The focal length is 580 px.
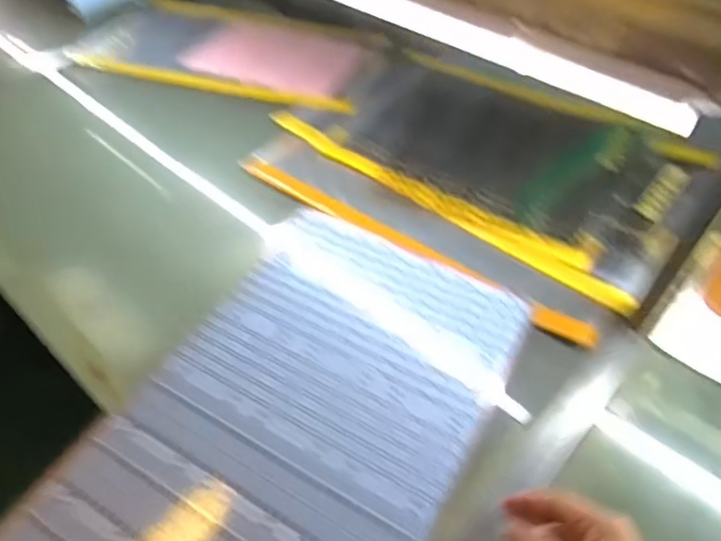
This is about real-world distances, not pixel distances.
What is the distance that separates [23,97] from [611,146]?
1.298m

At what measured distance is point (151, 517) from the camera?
20.63 inches

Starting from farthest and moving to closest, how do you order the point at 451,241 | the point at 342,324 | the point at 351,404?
the point at 451,241 → the point at 342,324 → the point at 351,404

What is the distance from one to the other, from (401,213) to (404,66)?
45.7cm

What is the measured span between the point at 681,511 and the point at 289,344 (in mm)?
652

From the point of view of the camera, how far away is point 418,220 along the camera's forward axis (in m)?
0.845

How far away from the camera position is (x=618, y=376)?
0.675 m

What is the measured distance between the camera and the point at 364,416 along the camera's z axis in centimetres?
61.3

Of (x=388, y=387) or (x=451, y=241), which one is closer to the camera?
(x=388, y=387)

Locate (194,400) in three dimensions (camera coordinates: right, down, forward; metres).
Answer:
(-0.178, 0.138, 0.606)

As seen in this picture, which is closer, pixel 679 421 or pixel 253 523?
pixel 253 523

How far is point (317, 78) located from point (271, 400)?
828mm

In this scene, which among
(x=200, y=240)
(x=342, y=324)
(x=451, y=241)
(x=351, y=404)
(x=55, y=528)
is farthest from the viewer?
(x=200, y=240)

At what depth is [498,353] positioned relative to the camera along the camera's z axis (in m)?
0.683

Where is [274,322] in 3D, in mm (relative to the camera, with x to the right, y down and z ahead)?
(-104, 62, 687)

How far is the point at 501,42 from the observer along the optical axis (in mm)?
616

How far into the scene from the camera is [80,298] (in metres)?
0.750

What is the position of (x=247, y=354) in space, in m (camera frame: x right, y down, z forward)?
(-0.130, 0.096, 0.652)

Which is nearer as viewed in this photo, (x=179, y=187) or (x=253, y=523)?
(x=253, y=523)

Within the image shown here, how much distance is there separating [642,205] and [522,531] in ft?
1.900

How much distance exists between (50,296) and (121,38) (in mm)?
756

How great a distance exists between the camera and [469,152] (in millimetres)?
912

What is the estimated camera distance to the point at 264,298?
0.709 m
